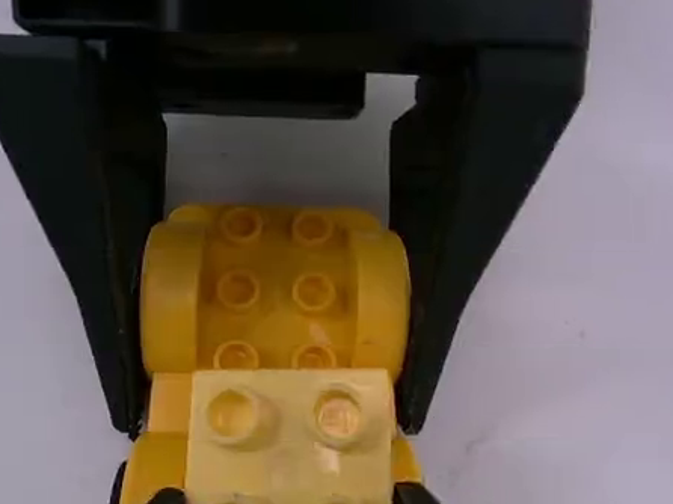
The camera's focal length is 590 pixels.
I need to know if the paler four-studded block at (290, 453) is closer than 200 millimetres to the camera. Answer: Yes.
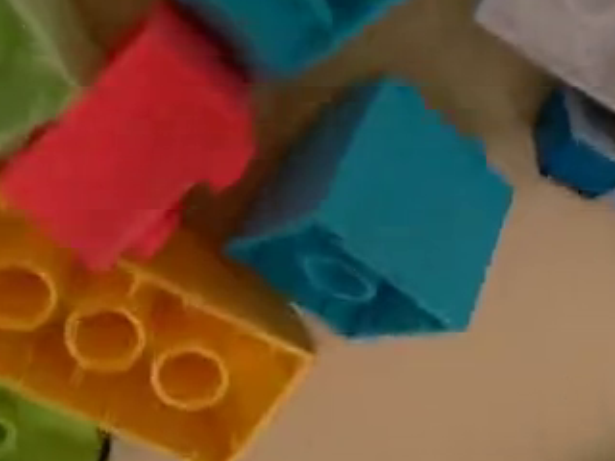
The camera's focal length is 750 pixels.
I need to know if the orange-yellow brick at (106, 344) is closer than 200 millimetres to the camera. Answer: Yes.
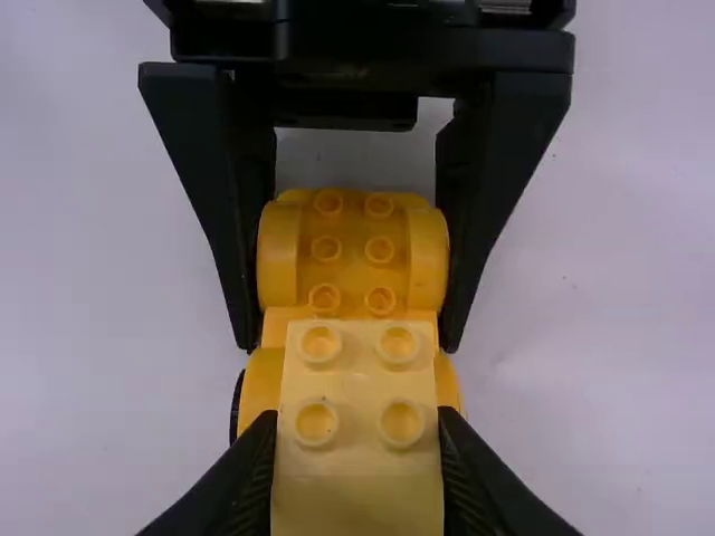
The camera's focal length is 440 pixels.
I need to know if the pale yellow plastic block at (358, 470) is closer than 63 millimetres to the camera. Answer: No.
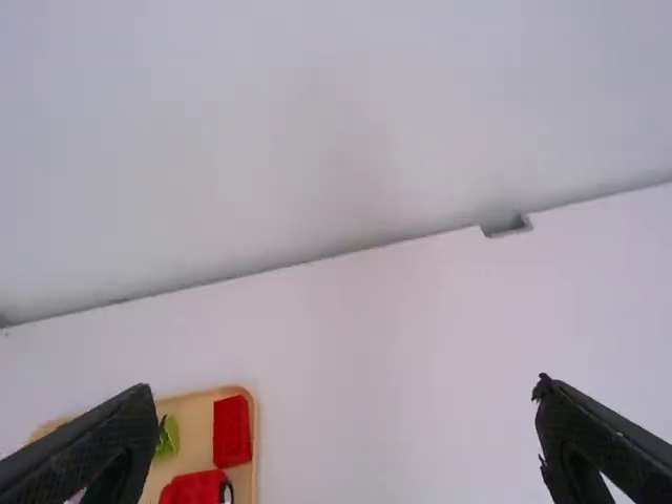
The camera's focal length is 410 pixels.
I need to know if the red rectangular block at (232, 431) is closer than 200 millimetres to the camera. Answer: No.
